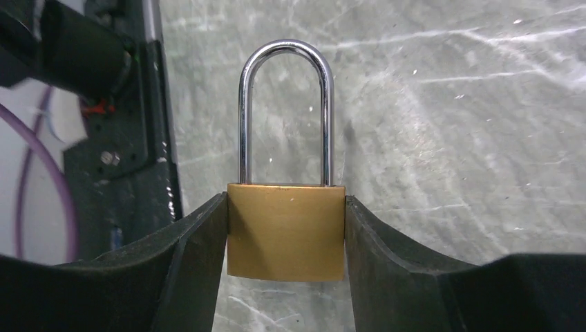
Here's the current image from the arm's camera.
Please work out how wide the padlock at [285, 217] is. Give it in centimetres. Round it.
roughly 4 cm

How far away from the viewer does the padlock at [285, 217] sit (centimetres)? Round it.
14 cm.

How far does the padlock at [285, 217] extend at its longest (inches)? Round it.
Roughly 4 in at its longest.

